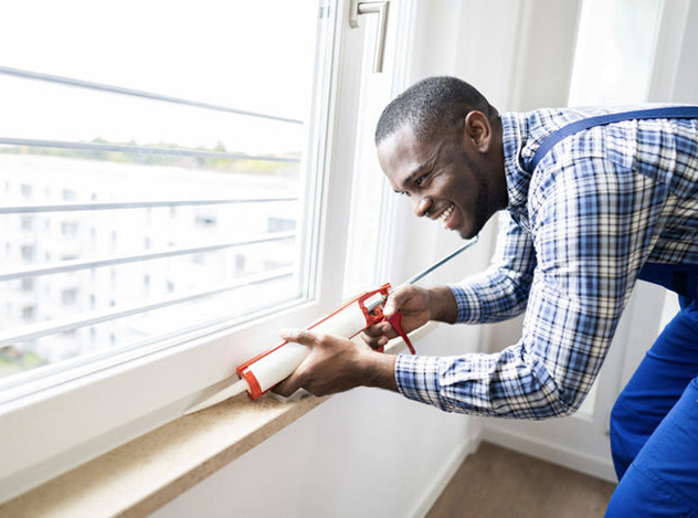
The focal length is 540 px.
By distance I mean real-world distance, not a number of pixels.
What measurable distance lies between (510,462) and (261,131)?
177 centimetres

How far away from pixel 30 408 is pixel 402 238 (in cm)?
101

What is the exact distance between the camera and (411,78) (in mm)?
1350

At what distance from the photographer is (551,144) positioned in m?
0.86

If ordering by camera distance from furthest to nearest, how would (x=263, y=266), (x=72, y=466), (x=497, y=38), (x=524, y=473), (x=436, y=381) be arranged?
(x=524, y=473)
(x=497, y=38)
(x=263, y=266)
(x=436, y=381)
(x=72, y=466)

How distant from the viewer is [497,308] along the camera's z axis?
4.11 ft

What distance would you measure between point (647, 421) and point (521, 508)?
787 millimetres

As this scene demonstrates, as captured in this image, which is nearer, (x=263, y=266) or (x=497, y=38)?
(x=263, y=266)

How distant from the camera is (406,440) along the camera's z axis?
62.3 inches

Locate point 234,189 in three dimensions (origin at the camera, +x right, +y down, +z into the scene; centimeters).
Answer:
(-21, -13, 99)

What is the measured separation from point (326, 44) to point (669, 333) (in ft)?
3.11

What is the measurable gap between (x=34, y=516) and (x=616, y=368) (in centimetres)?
196

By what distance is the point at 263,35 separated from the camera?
3.03 ft

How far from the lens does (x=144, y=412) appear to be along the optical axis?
778 millimetres

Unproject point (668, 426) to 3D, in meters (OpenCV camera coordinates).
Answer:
(0.51, 0.27, 0.89)

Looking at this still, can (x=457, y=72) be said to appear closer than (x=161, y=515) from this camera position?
No

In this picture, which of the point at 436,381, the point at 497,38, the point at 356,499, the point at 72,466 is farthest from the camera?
the point at 497,38

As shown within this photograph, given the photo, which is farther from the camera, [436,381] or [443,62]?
[443,62]

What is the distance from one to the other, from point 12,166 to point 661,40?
1.92 meters

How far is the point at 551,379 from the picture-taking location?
0.79 meters

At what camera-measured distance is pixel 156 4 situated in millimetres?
743

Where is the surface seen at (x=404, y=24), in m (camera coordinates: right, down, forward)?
(0.14, -0.57, 1.32)

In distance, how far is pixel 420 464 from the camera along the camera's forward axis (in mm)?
1715
